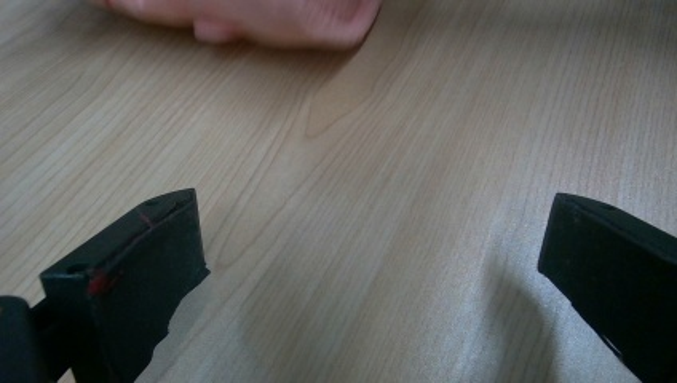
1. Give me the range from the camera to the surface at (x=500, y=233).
The z-distance from the camera to the surface at (x=500, y=233) is 4.4 inches.
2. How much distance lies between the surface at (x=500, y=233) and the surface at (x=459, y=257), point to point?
Measured point to point, the surface at (x=500, y=233) and the surface at (x=459, y=257) are 0.6 inches apart.
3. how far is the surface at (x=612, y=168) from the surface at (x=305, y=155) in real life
The Euclidean distance from the surface at (x=305, y=155) to the surface at (x=612, y=168) measures 4.3 inches.
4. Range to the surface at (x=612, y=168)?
The distance from the camera to the surface at (x=612, y=168) is 4.7 inches.
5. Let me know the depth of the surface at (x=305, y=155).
Relative to the camera, the surface at (x=305, y=155) sits at a depth of 5.3 inches.
